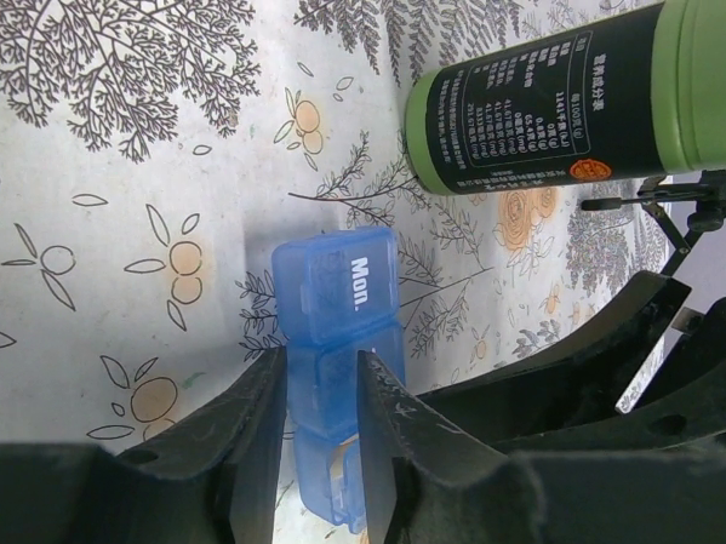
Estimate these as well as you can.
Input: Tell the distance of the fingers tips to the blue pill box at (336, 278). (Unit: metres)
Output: 0.025 m
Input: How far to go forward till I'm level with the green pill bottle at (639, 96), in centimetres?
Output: 5.2 cm
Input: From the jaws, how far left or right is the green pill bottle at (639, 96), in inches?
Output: right: 3.5 in
